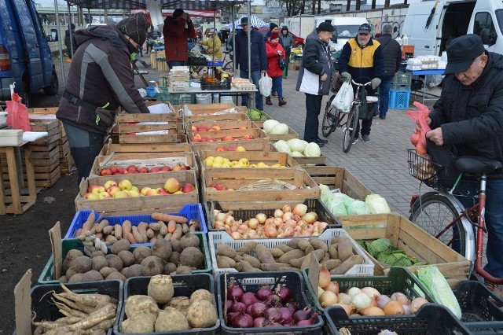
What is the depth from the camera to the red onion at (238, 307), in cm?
245.9
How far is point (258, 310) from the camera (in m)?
2.43
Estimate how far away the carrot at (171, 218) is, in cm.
364.6
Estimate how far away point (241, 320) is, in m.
2.33
